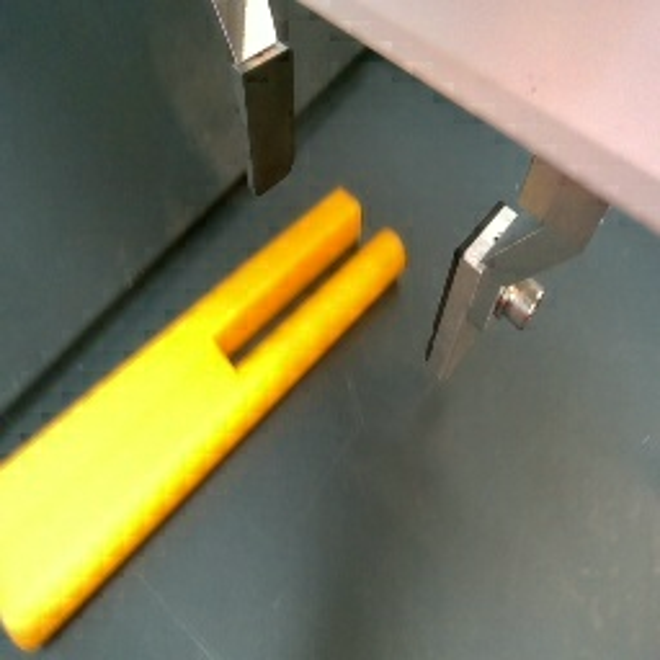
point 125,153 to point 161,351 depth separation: 2.5 cm
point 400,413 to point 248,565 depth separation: 2.3 cm
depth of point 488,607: 11.2 cm
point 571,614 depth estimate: 11.1 cm
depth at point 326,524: 12.3 cm
